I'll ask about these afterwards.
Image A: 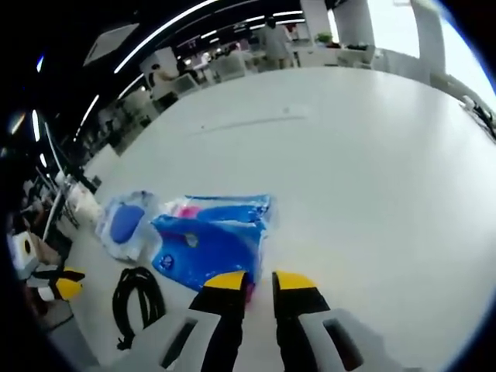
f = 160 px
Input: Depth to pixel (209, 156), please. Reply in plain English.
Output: Looks like 27.5 cm.
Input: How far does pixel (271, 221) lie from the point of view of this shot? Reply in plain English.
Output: 16.4 cm, roughly.
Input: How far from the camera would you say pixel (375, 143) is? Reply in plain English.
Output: Roughly 19.0 cm from the viewpoint.
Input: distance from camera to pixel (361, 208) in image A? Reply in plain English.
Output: Looks like 14.2 cm.
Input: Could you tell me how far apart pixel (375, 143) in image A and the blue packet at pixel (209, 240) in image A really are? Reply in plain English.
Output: Approximately 25.8 cm.
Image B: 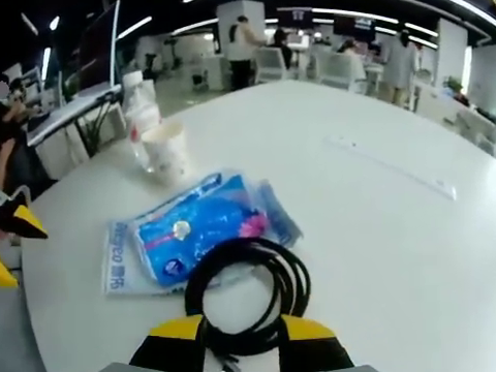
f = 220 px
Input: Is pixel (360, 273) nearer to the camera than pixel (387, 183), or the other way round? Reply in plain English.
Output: Closer: pixel (360, 273)
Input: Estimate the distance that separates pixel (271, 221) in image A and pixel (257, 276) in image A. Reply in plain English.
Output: It comes to 5.8 cm.
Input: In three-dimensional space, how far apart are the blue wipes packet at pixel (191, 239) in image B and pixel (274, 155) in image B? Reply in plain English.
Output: Best guess: 22.1 cm.
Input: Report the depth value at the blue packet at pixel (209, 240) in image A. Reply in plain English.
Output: The depth is 15.2 cm.
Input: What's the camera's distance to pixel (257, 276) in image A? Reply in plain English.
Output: The depth is 12.6 cm.
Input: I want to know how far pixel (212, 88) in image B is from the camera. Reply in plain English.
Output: Approximately 376.9 cm.
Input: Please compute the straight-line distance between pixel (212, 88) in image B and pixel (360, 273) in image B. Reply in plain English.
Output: That's roughly 413.5 cm.
